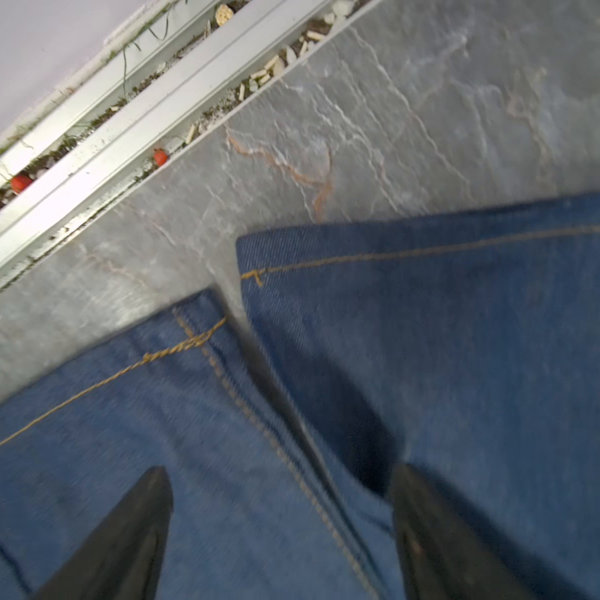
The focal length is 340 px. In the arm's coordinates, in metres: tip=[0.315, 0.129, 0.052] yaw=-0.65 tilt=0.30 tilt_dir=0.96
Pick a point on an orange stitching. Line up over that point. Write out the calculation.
Orange stitching: pixel (202, 338)
Spot straight below the gripper: (269, 411)
Error right in the picture ≈ -0.026 m
Error up in the picture ≈ 0.029 m
Picture right, in the arm's axes = (cos(yaw), sin(yaw)) = (cos(-0.65), sin(-0.65)) = (0.796, -0.605)
Picture up, in the arm's axes = (-sin(yaw), cos(yaw)) = (0.605, 0.796)
Move = error right × picture right + error up × picture up = -0.026 × (0.796, -0.605) + 0.029 × (0.605, 0.796) = (-0.003, 0.039) m
Goal = tip + move = (0.315, 0.129) + (-0.003, 0.039) = (0.312, 0.168) m
Distance to move = √((-0.003)² + 0.039²) = 0.039 m
Lined up before the move (within 0.02 m)? 0.039 ≥ 0.02, so no
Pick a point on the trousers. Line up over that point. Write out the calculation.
Trousers: pixel (475, 344)
Spot straight below the gripper: (269, 411)
Error right in the picture ≈ 0.079 m
Error up in the picture ≈ 0.026 m
Picture right, in the arm's axes = (cos(yaw), sin(yaw)) = (cos(-0.65), sin(-0.65)) = (0.796, -0.605)
Picture up, in the arm's axes = (-sin(yaw), cos(yaw)) = (0.605, 0.796)
Move = error right × picture right + error up × picture up = 0.079 × (0.796, -0.605) + 0.026 × (0.605, 0.796) = (0.079, -0.027) m
Goal = tip + move = (0.315, 0.129) + (0.079, -0.027) = (0.394, 0.102) m
Distance to move = √(0.079² + (-0.027)²) = 0.083 m
Lined up before the move (within 0.02 m)? 0.083 ≥ 0.02, so no
